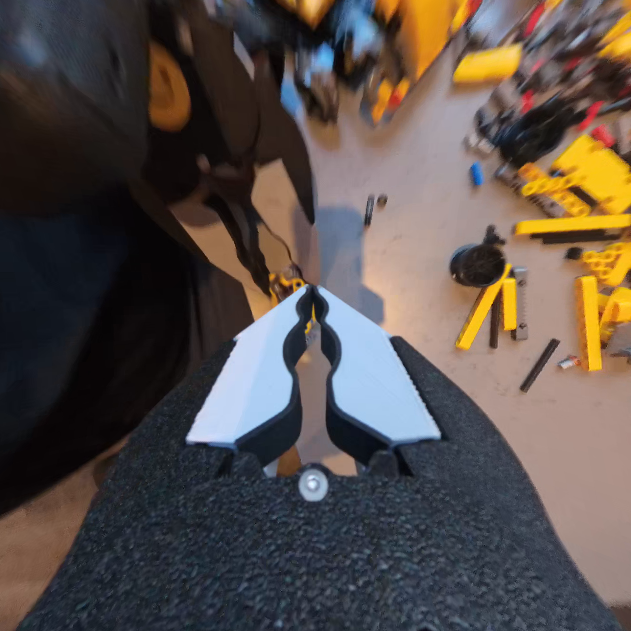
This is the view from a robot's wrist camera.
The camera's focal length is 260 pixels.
Between the point at 558,276 and the point at 213,88, the greater distance from the camera belongs to the point at 558,276.
Going straight from the point at 290,313 to the point at 444,313 covers 0.16 m.
The scene depth at the point at 290,313 is 0.11 m.
